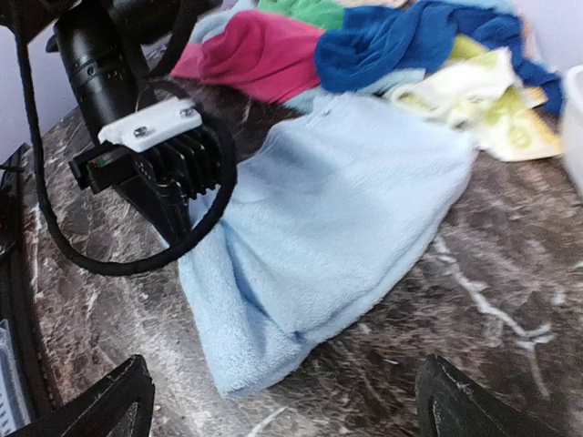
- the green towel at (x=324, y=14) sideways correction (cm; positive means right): 5.1
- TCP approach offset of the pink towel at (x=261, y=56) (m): 0.269
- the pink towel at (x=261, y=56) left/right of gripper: left
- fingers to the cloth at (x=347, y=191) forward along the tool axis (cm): 14.9
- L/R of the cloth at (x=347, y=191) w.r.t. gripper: right
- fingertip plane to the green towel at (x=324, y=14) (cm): 35.1
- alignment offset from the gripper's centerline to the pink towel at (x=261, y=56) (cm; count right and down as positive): (-2.3, -11.2)
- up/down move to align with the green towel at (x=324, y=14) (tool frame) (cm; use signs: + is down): -17.7
